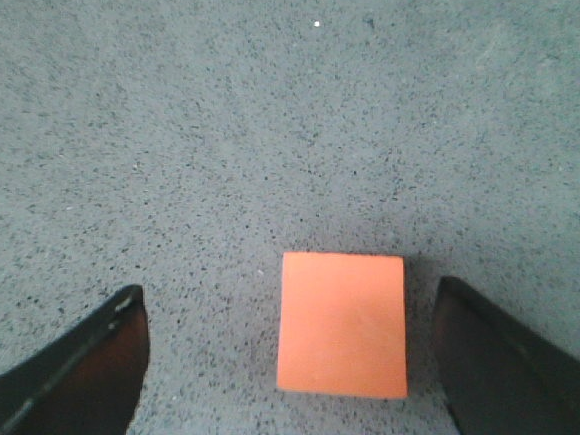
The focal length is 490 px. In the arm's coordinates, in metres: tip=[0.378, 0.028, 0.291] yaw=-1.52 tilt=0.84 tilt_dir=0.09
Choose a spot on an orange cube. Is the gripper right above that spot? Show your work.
Orange cube: pixel (342, 337)
Where the gripper would land: (311, 376)
Error right in the picture ≈ 0.015 m
Error up in the picture ≈ 0.016 m
Picture right, in the arm's axes = (cos(yaw), sin(yaw)) = (cos(-1.52), sin(-1.52)) = (0.051, -0.999)
Picture up, in the arm's axes = (-sin(yaw), cos(yaw)) = (0.999, 0.051)
Move = error right · picture right + error up · picture up = 0.015 · (0.051, -0.999) + 0.016 · (0.999, 0.051) = (0.017, -0.014) m
Goal = tip + move = (0.378, 0.028) + (0.017, -0.014) = (0.395, 0.014) m
Distance to move = √(0.017² + (-0.014)²) = 0.022 m
Lined up (within 0.02 m)? 0.022 ≥ 0.02, so no
